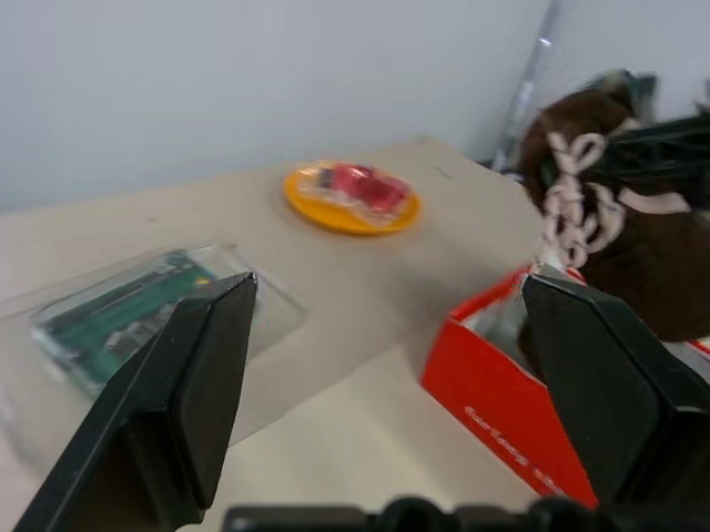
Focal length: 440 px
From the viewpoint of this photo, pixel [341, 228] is 56.1 cm away.
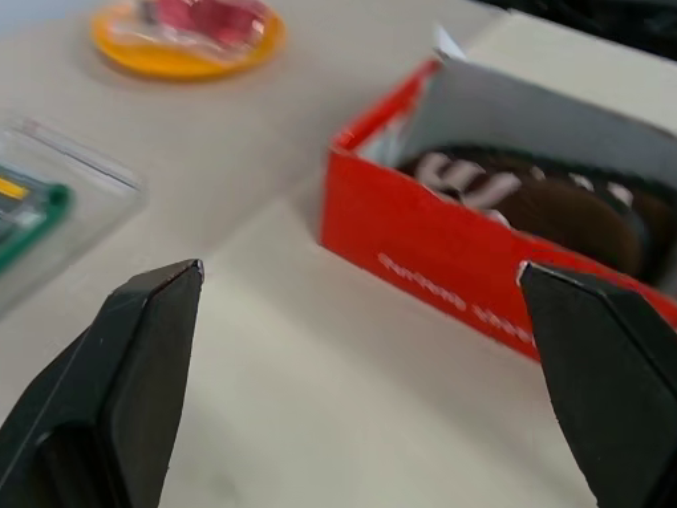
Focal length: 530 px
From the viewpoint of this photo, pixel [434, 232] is 27.0 cm away.
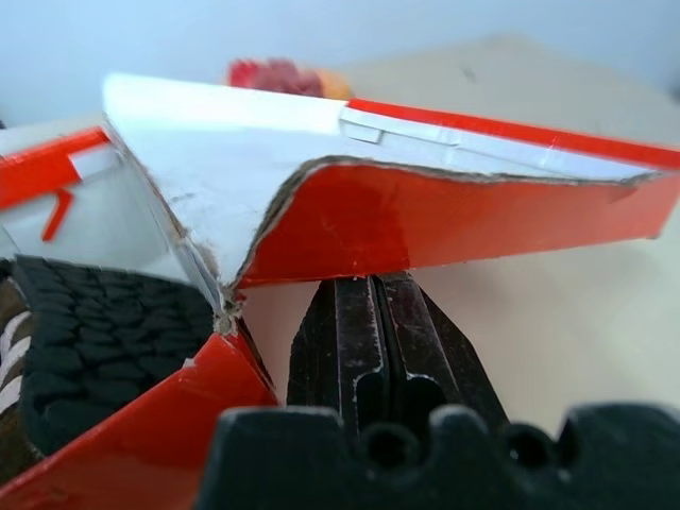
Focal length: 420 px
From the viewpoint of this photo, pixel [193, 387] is 8.1 cm away.
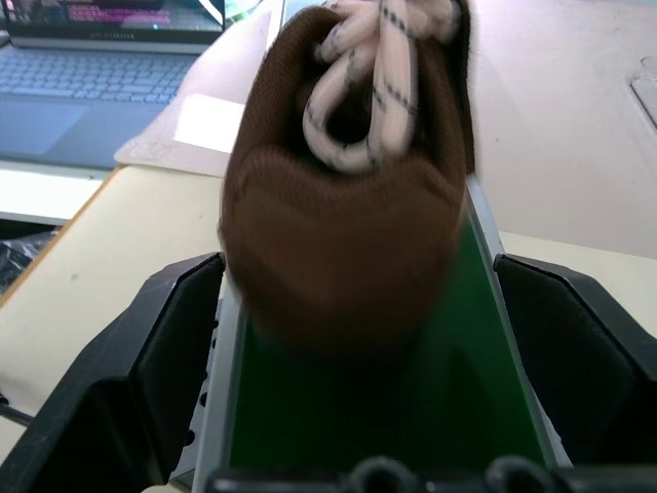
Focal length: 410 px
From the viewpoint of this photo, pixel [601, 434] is 6.6 cm away.
